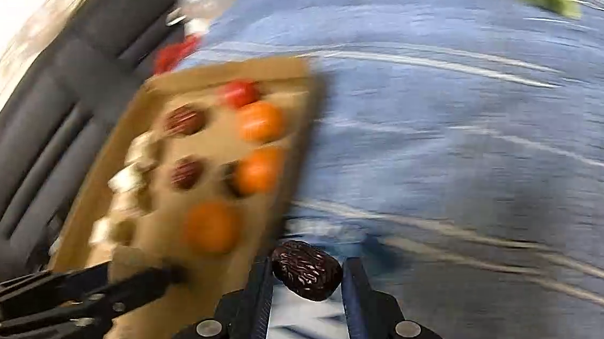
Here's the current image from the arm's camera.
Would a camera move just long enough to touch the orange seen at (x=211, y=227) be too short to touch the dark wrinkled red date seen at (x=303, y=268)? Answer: no
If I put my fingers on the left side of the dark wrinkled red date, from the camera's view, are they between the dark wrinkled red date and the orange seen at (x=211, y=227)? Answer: yes
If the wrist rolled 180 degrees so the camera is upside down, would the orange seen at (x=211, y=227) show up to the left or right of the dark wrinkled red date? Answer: right
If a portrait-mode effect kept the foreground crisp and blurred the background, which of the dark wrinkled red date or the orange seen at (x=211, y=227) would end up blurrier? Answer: the orange
